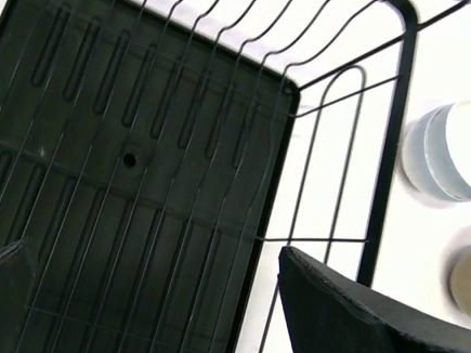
how far till the fingertips are even with the dish rack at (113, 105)
Give it in inches. Answer in a sentence.
Moving straight along its axis, the tool tip reaches the level of the dish rack after 9.8 inches.
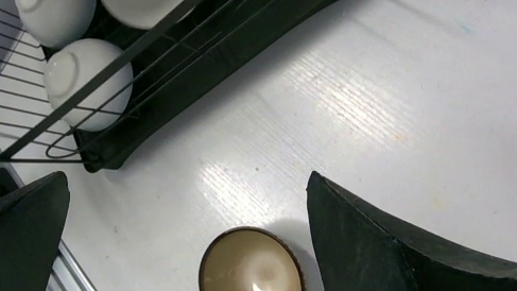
how far till the fingertips are even with the cream-beige bowl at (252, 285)
Give it in inches. Answer in a sentence.
Moving straight along its axis, the tool tip reaches the level of the cream-beige bowl after 3.2 inches.
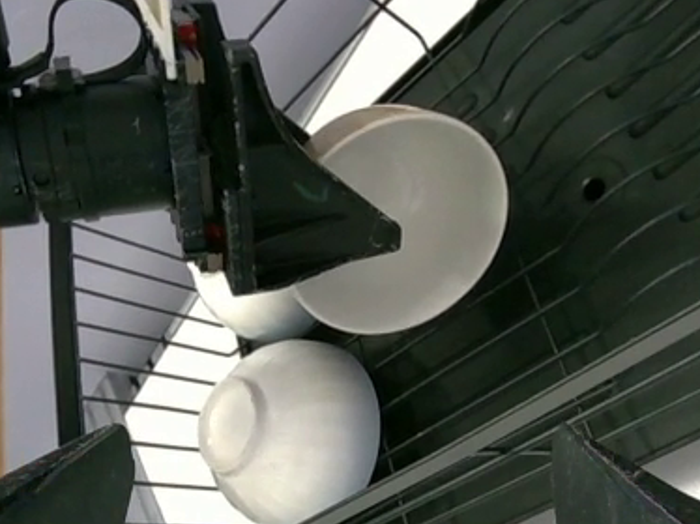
how far till the fingertips are even with the white bowl at (289, 423)
Give it in inches. Answer in a sentence.
Moving straight along its axis, the tool tip reaches the level of the white bowl at (289, 423) after 5.6 inches.
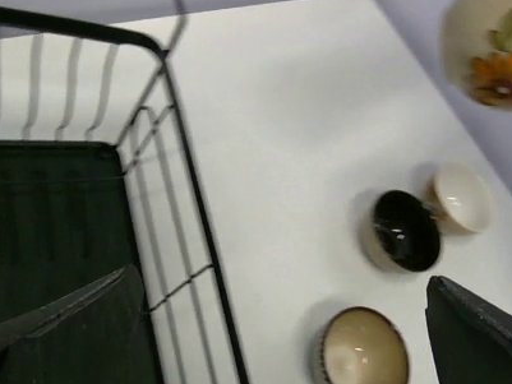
how far till the fingertips are even with the dish rack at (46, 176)
Give it in inches. Answer in a sentence.
Moving straight along its axis, the tool tip reaches the level of the dish rack after 9.7 inches.
